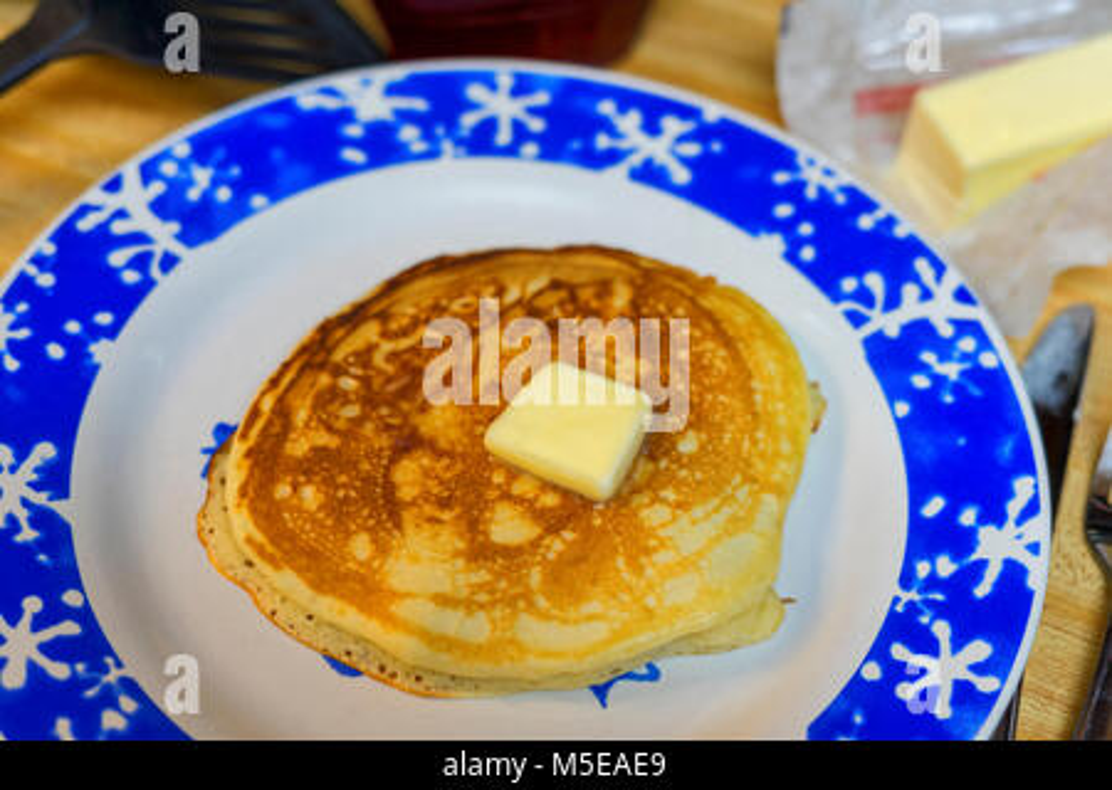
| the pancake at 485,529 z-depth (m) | 0.312 |
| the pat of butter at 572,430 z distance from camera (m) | 0.314 |
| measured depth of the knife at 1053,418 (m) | 0.345 |
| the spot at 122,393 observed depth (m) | 0.337 |
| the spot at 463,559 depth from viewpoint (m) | 0.307 |
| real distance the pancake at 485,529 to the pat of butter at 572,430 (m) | 0.030 |
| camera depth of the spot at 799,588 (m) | 0.318 |
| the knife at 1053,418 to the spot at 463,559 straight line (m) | 0.157 |
